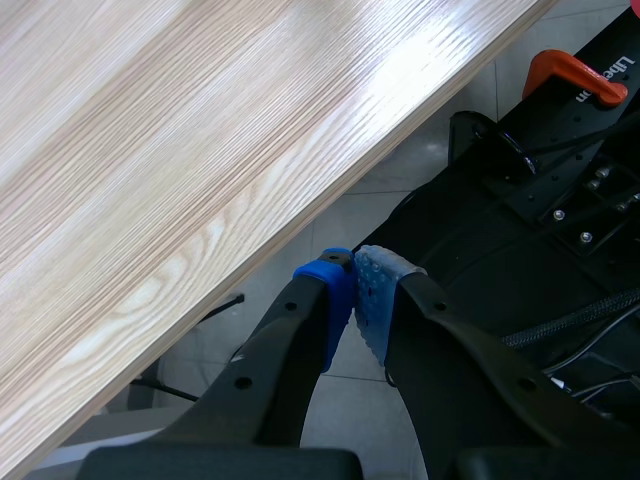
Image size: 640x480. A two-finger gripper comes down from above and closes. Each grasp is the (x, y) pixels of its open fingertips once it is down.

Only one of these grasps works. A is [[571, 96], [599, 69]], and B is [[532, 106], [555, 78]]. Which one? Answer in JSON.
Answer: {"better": "A", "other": "misses"}

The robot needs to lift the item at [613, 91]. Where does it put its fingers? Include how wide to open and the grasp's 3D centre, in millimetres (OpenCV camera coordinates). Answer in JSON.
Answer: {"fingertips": [[562, 90], [589, 62]], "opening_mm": 38, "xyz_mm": [259, -176, 398]}

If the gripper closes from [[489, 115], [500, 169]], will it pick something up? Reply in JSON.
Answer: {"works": false, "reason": "slips"}

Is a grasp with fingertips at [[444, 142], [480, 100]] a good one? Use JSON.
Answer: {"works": false, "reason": "off_balance"}

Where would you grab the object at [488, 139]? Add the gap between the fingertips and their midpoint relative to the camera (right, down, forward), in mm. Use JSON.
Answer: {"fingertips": [[478, 154], [511, 127]], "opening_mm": 42, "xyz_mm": [179, -112, 408]}

